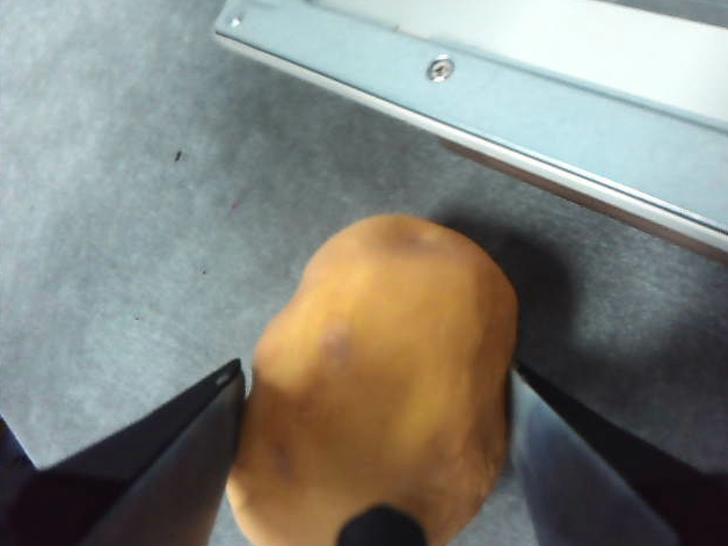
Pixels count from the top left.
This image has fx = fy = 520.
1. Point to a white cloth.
Not in frame.
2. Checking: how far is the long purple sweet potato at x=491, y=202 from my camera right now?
No long purple sweet potato in view.
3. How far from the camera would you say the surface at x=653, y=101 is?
Roughly 0.103m.
